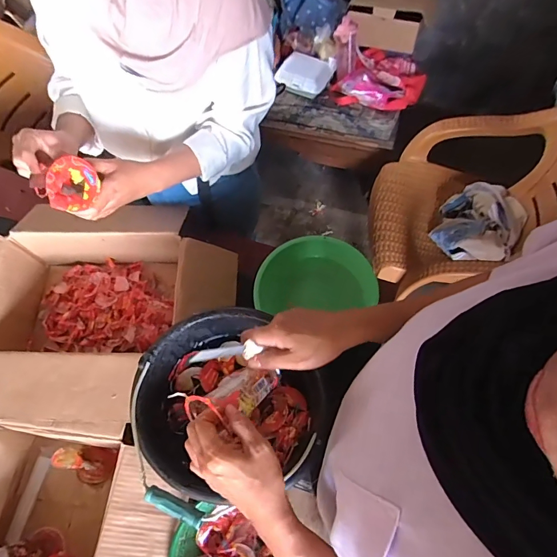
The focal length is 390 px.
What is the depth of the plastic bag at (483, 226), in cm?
129.5
